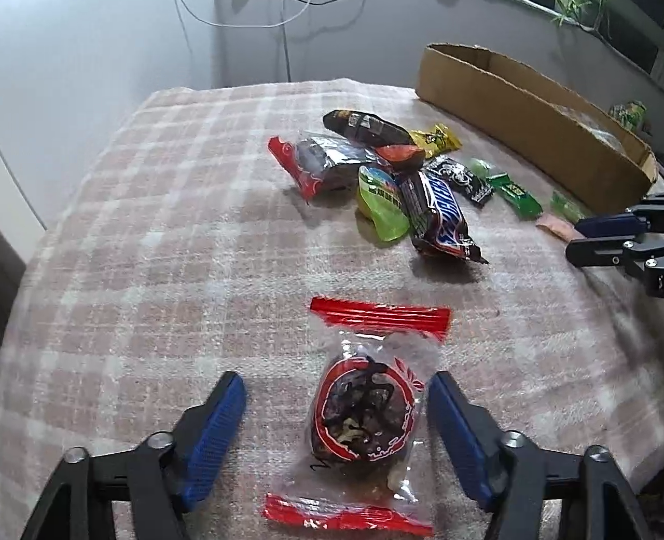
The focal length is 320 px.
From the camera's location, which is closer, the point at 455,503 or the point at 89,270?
the point at 455,503

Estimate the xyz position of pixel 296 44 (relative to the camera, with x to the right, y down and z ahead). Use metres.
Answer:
(-0.082, -0.516, 0.593)

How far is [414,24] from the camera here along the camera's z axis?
54.7cm

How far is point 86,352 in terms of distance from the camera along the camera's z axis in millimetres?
120

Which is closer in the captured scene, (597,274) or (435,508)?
(435,508)

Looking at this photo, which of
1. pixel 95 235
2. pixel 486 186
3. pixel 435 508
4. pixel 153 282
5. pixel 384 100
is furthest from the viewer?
pixel 384 100

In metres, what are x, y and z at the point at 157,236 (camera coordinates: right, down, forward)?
(-0.101, -0.021, 0.166)

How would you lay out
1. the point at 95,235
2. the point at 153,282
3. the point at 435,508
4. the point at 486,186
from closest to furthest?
the point at 435,508
the point at 153,282
the point at 95,235
the point at 486,186

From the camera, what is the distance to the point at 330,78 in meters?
0.663

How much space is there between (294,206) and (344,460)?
13.8 cm

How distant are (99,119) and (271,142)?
0.733 feet

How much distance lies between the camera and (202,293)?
144 mm

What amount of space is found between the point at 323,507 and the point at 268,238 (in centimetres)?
13.0

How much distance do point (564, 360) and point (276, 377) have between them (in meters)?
0.141

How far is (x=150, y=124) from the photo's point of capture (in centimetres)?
25.7

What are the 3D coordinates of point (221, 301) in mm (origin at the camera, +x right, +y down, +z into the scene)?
(-51, 14, 142)

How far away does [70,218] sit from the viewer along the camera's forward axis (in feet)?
0.583

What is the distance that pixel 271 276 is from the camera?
0.151 meters

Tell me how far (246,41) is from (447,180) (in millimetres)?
654

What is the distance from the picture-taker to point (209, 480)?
69mm

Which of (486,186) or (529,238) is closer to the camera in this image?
(529,238)

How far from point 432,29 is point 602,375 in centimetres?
75.2

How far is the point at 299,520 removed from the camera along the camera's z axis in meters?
0.083
